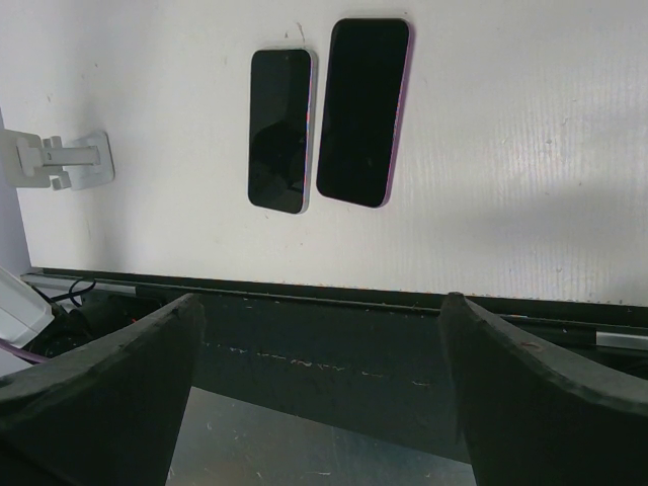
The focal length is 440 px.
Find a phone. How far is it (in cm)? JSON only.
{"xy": [369, 50], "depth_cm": 34.6}
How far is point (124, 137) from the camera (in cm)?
54.8
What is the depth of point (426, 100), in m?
0.336
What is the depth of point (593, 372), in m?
0.081
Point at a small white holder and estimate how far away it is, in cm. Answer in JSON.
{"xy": [44, 164], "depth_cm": 50.5}
